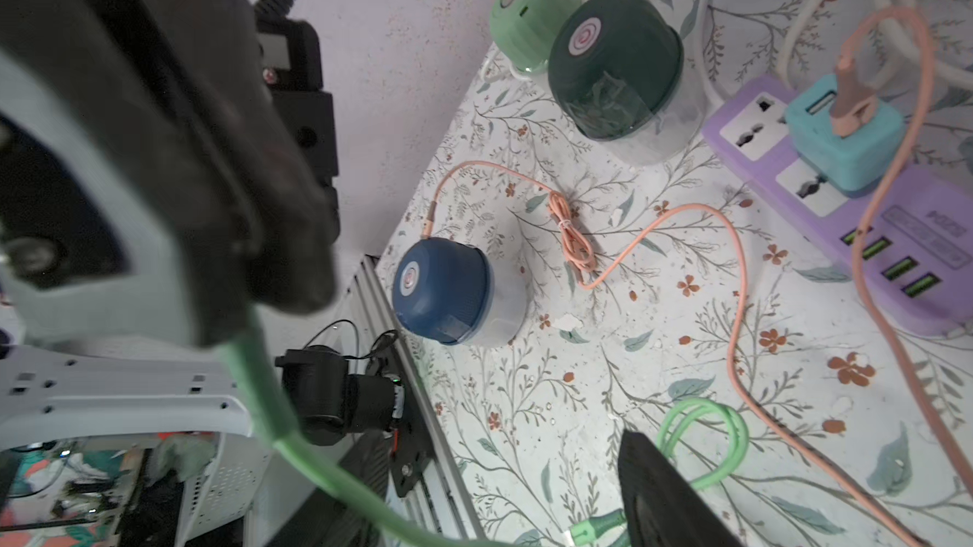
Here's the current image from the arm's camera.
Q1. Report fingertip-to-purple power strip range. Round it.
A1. 8 inches

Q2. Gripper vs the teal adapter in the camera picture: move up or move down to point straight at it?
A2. Up

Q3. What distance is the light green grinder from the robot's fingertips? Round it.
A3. 13 inches

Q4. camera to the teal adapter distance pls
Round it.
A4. 6 inches

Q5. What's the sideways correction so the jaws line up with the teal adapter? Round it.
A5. Right by 6 inches

